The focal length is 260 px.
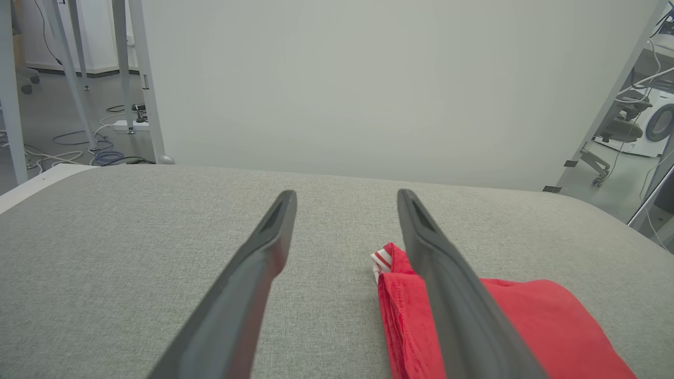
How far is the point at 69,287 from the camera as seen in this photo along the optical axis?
0.219 meters

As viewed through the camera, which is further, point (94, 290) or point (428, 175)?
point (428, 175)

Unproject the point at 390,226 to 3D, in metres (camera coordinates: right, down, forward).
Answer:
(0.076, 0.064, 0.357)

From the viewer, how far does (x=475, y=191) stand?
1.722ft

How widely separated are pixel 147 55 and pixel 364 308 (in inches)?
28.12

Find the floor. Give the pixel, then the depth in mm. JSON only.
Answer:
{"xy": [102, 89], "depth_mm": 2014}

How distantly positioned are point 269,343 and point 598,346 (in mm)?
279

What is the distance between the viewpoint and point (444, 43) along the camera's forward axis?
1.945 ft

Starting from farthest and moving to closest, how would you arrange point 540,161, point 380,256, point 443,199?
point 540,161, point 443,199, point 380,256

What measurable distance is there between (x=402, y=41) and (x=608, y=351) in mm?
614

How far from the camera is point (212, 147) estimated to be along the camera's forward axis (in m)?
0.703

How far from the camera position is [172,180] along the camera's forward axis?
400 millimetres

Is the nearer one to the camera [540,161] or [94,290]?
[94,290]

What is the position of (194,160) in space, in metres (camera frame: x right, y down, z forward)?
(-0.400, -0.056, 0.719)

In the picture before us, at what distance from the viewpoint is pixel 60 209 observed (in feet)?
1.019

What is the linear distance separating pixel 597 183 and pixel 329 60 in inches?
94.69

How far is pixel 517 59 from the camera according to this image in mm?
613

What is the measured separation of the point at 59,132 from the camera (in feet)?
4.352
